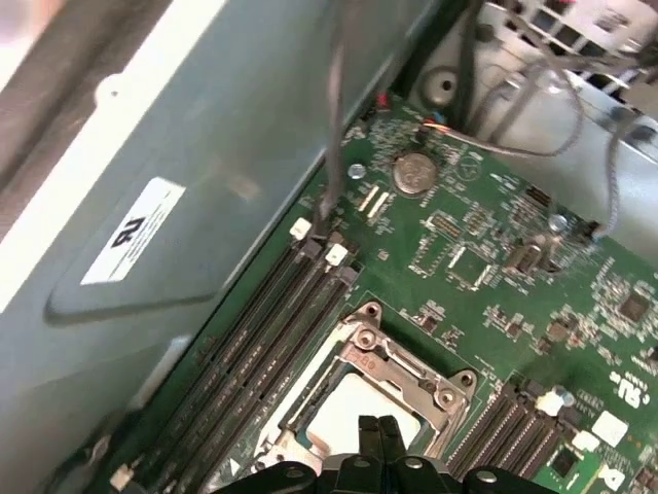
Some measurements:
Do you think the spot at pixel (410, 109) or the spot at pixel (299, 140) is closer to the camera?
The spot at pixel (299, 140)
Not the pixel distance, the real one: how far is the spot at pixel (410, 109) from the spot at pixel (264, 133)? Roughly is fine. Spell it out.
Ten centimetres
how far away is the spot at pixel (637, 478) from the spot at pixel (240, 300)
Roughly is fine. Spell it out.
Twenty-one centimetres
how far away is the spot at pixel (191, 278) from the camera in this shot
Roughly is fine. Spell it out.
Sixteen centimetres
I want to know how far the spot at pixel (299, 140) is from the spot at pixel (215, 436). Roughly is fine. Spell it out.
Fifteen centimetres
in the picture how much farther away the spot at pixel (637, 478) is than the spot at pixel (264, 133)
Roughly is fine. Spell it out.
Six centimetres
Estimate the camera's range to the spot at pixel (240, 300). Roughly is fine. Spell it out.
Twenty-one centimetres
